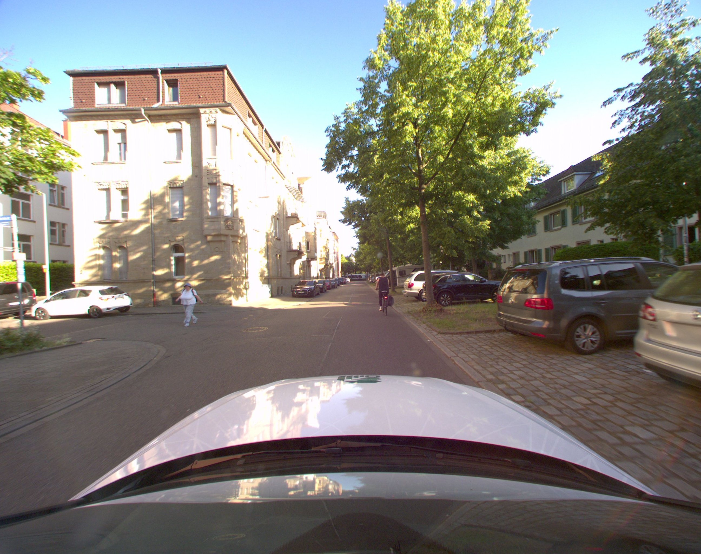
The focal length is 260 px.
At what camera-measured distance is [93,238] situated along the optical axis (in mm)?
15964

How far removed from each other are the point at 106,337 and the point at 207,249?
833 centimetres

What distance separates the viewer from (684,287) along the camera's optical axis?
2.93 m

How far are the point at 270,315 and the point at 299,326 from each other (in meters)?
3.96

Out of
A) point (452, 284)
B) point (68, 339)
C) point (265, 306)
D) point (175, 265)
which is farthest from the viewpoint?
point (175, 265)

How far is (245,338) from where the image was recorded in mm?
6929

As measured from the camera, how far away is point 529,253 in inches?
977

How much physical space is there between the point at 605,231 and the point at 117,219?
79.7 ft

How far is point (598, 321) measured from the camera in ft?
15.5

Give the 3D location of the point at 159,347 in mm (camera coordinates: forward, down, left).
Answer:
(6625, 1796, 4954)

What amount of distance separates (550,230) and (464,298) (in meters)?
15.6

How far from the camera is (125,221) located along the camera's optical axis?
16.0m

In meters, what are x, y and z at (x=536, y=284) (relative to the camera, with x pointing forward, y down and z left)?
(4.85, 0.17, -3.36)

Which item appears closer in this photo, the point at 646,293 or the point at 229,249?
the point at 646,293

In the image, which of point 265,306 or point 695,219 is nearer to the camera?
point 695,219

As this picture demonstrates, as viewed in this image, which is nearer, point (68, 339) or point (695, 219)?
point (695, 219)

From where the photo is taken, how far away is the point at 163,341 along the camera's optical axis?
7298 mm

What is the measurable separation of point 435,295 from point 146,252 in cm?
1697

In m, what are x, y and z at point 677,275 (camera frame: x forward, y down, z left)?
(2.99, 0.00, -3.68)

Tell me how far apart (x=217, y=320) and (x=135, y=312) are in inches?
254

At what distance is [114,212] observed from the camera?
1604cm

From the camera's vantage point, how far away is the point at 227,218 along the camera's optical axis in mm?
15610

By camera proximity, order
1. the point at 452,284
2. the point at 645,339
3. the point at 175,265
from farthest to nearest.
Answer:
the point at 175,265, the point at 452,284, the point at 645,339
